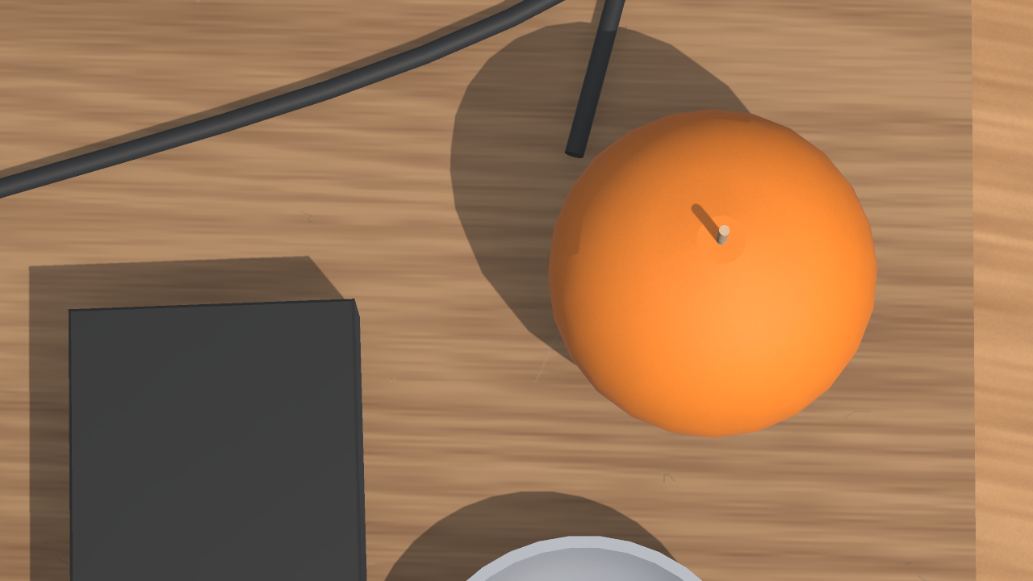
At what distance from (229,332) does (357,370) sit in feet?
0.11

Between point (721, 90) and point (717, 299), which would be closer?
point (717, 299)

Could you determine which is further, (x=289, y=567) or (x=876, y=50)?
(x=876, y=50)

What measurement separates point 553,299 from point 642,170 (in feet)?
0.14

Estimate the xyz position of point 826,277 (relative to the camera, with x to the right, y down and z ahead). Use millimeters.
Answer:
(75, -3, 704)

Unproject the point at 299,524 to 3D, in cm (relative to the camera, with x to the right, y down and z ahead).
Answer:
(-5.5, 5.9, 73.6)

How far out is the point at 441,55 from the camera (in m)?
0.78

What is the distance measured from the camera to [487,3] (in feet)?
2.59

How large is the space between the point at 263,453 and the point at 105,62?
12.2 centimetres

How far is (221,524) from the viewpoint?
73.6 centimetres

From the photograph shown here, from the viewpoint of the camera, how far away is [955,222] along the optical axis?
2.549 feet

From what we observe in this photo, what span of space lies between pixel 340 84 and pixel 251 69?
2.5cm

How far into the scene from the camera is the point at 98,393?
74.3cm

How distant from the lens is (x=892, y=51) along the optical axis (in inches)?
30.97

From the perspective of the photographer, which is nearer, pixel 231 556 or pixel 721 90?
pixel 231 556

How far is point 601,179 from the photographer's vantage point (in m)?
0.72

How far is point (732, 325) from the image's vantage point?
0.70 m

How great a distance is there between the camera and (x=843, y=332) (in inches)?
28.07

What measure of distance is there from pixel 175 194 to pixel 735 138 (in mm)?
160

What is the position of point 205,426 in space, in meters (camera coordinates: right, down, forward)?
(-0.079, 0.034, 0.741)

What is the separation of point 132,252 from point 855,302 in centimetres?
19.5
